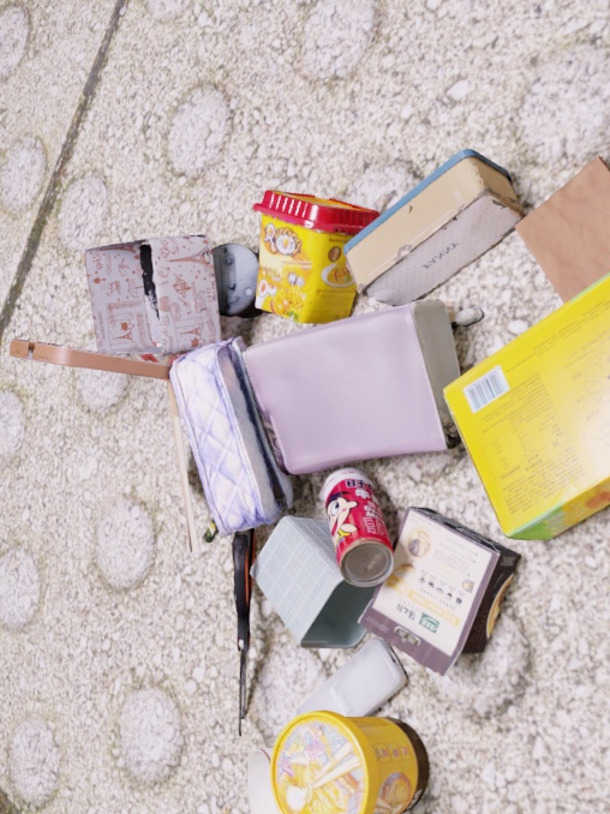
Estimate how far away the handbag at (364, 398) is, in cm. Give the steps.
Edges: (261, 414), (460, 369)
Physical span across the line of sight ≈ 20.1 cm
Span in the image = √((460 − 261)² + (414 − 369)²) = 204 px
Focal length ≈ 1100 px
Depth = focal length × physical span / span in the image = 1100 × 20.1 / 204 = 108.4 cm
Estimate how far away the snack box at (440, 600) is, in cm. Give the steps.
Edges: (473, 530), (417, 662)
Physical span across the line of sight ≈ 13.5 cm
Span in the image = √((473 − 417)² + (662 − 530)²) = 143 px
Depth = focal length × physical span / span in the image = 1100 × 13.5 / 143 = 103.8 cm
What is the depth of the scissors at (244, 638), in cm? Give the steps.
Edges: (241, 531), (241, 731)
Physical span across the line of sight ≈ 21.1 cm
Span in the image = 731 − 531 = 200 px
Depth = focal length × physical span / span in the image = 1100 × 21.1 / 200 = 116.0 cm
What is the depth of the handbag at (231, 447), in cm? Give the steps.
Edges: (202, 346), (259, 526)
Physical span across the line of sight ≈ 19.6 cm
Span in the image = √((259 − 202)² + (526 − 346)²) = 189 px
Depth = focal length × physical span / span in the image = 1100 × 19.6 / 189 = 114.1 cm
